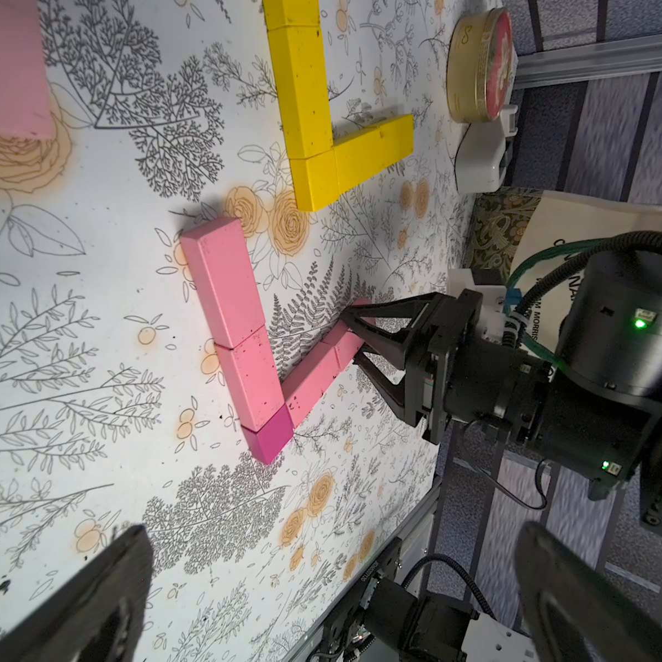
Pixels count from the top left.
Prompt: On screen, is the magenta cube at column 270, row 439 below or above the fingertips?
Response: The magenta cube at column 270, row 439 appears above the fingertips in the shot.

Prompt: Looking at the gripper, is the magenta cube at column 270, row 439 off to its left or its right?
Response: Left.

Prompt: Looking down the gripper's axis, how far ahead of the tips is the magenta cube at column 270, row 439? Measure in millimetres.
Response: 129 mm along the approach axis.

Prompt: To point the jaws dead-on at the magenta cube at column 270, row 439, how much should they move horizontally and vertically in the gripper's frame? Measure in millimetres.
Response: The gripper should go 39 mm to the left and 86 mm down.

